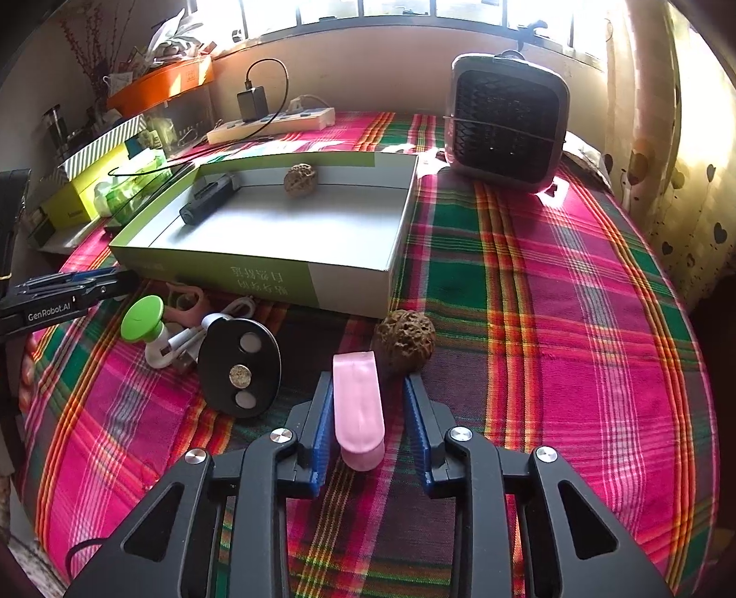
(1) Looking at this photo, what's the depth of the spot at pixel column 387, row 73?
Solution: ~43.8 centimetres
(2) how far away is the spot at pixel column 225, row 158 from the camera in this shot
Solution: ~36.0 centimetres
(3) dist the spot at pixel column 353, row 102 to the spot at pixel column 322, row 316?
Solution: ~54.1 centimetres
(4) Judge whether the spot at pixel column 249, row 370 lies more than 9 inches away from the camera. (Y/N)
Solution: N
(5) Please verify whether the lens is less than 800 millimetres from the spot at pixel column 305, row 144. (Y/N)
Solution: Y
